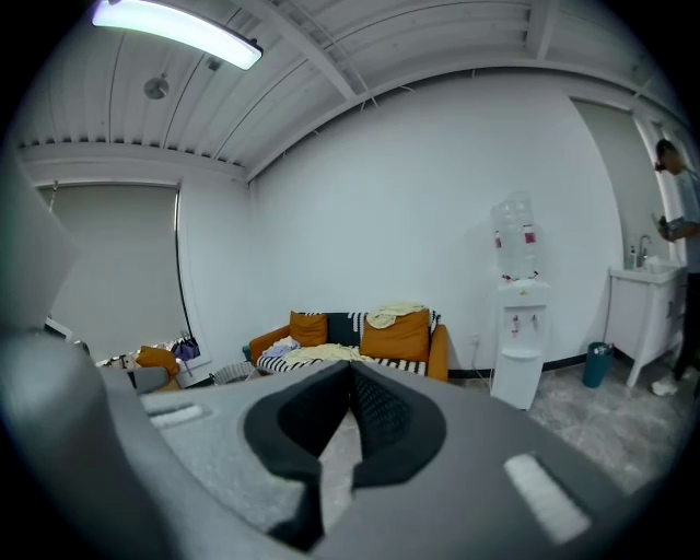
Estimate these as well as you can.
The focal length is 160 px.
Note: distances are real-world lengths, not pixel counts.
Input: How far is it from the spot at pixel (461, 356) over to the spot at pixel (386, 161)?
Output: 1.77 m
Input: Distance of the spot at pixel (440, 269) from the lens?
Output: 1.18 m
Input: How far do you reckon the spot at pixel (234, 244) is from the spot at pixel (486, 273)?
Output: 2.78 m
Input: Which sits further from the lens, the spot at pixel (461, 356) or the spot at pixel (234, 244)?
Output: the spot at pixel (234, 244)
